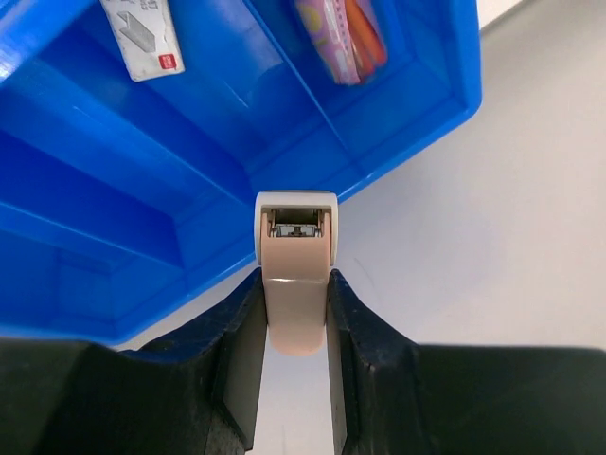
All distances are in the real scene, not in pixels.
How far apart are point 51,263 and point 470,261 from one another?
0.34 metres

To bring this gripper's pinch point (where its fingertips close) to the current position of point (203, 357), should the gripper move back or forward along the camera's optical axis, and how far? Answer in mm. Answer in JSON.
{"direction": "back", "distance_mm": 89}

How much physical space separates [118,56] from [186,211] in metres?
0.14

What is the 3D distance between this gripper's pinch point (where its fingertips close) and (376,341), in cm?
7.7

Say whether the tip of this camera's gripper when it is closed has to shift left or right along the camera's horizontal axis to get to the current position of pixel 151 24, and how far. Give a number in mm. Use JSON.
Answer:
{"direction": "left", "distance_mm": 77}

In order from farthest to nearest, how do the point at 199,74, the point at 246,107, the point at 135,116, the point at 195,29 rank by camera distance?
the point at 246,107
the point at 199,74
the point at 195,29
the point at 135,116

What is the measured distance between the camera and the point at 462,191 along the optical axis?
0.32 meters

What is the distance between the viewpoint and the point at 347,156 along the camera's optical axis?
0.894 feet

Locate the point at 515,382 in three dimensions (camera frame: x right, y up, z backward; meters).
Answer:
(0.017, -0.013, -0.031)

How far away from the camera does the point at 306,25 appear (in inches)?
8.21

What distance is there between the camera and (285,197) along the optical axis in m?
0.14

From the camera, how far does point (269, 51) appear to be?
0.806 ft

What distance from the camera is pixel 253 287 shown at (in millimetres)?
114

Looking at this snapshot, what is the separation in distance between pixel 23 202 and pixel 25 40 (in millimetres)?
116

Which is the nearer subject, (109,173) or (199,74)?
(199,74)

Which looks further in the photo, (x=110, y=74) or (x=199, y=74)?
(x=199, y=74)

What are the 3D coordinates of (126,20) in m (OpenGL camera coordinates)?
(-0.094, 0.104, -0.186)

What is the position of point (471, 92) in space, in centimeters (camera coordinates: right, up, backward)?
(10.1, 8.3, -23.2)

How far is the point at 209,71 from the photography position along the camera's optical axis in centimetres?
24.1

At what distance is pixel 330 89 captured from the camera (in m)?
0.28

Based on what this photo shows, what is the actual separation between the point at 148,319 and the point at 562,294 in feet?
1.05

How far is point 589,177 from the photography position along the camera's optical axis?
0.28m

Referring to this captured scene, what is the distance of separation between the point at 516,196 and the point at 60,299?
37.1 cm

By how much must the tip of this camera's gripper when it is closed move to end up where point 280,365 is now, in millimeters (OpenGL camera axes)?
(-22, -108, -186)

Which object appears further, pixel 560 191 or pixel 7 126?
pixel 560 191

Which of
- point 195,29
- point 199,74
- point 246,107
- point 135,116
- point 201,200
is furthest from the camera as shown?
point 201,200

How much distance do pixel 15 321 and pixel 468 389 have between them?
30.7 cm
